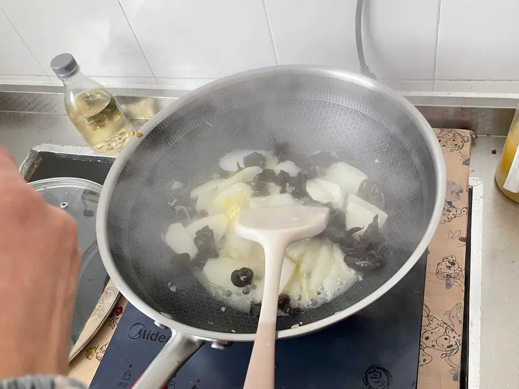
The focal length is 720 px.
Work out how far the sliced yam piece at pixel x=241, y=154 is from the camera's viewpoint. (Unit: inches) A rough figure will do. 35
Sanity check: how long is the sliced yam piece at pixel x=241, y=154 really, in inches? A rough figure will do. 3
